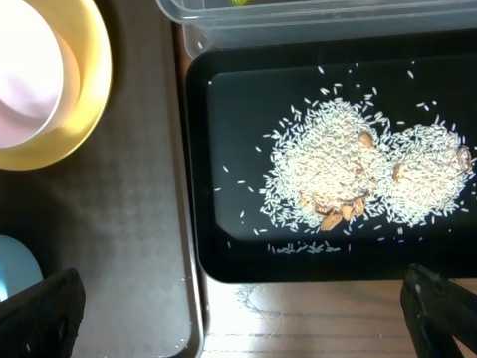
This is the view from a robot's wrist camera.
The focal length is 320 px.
Q1. Along the gripper frame's vertical axis, how far is the white bowl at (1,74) from where the gripper points? Measure in m. Just the number. Use signs: + is down.
A1. -0.035

Q2. Along the gripper frame's vertical axis, how far is the yellow plate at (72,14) from where the gripper points? Measure in m. Just the number. Positive means down.
A2. -0.084

Q3. Where does the yellow plate sit, left or right, with respect to the gripper?
A3. left

Q4. lateral offset of the white bowl from the gripper fingers? Measure in m. Just the number. Use signs: + is left.
A4. 0.215

Q5. By how much should the gripper move forward to bring its tips level with the white bowl? Measure in m. Just the number.
A5. 0.230

Q6. I want to know how far the yellow plate is from the camera. Measure in m. Just the number.
A6. 0.280

